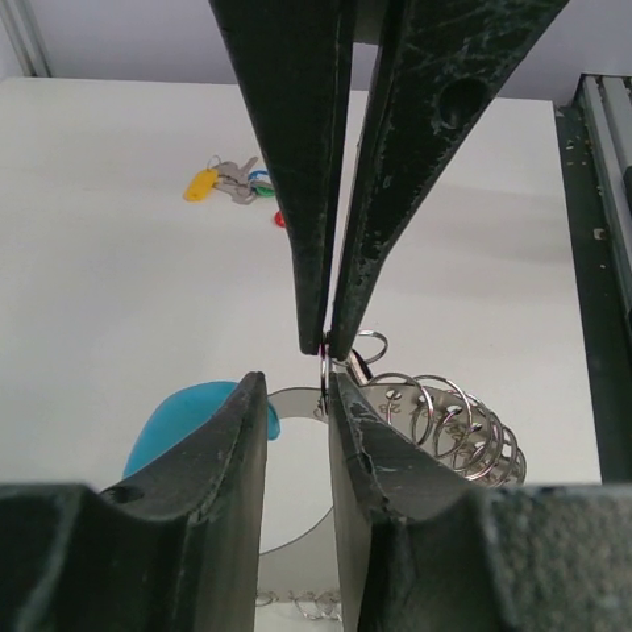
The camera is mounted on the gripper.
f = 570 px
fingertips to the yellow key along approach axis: 376 millimetres
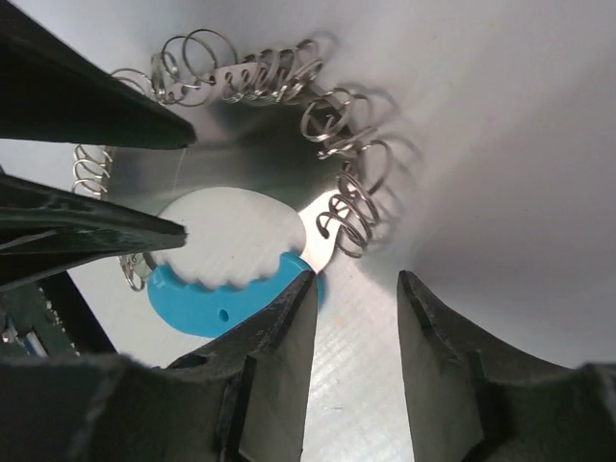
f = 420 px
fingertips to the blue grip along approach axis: 20 millimetres
